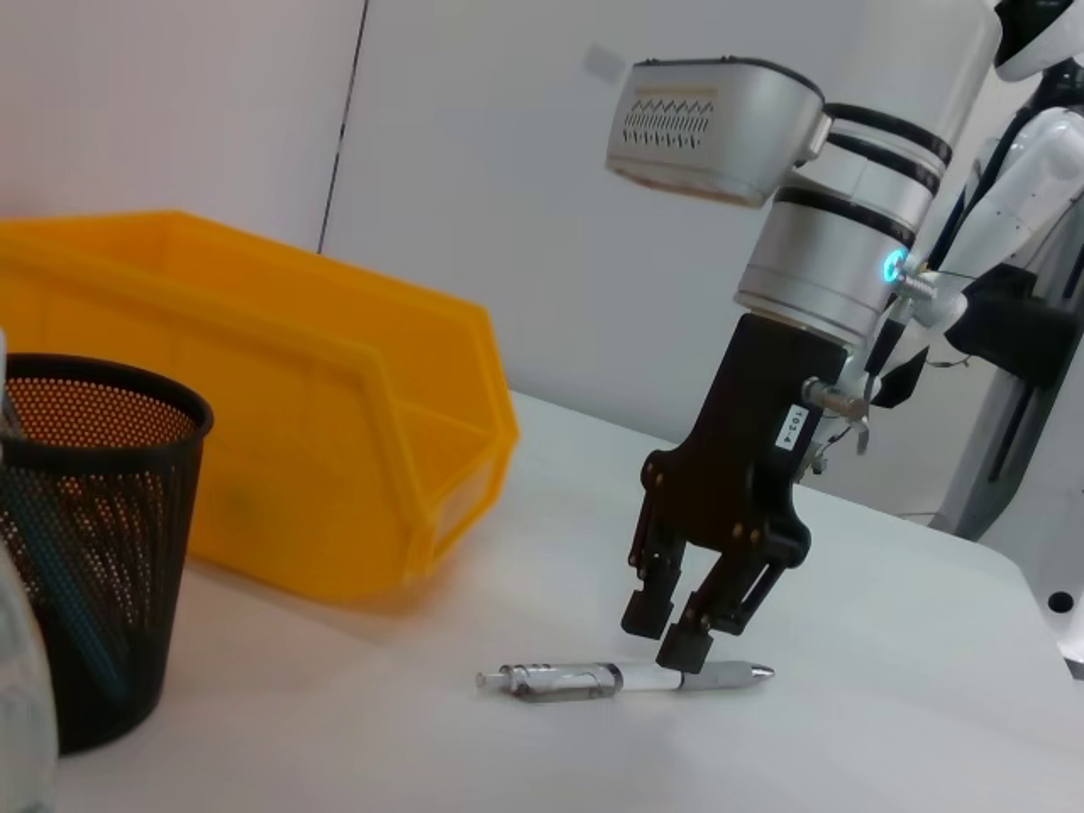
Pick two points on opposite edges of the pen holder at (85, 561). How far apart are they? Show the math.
Real size ≈ 12.3 cm
Opposite edges: (63, 754), (114, 363)
Size in pixels = √((114 - 63)² + (754 - 363)²) = 394 px
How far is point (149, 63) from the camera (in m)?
0.597
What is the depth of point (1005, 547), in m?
1.874
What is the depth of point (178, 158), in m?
0.651
